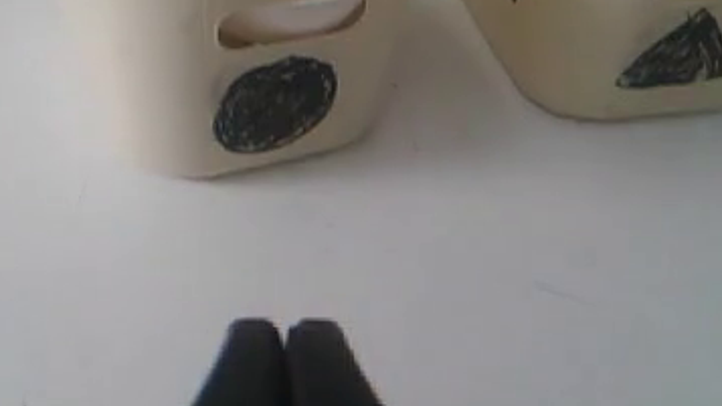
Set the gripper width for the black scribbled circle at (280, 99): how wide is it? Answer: I'd say 6.8 centimetres.
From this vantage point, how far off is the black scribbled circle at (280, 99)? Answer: The camera is 51.2 centimetres from the black scribbled circle at (280, 99).
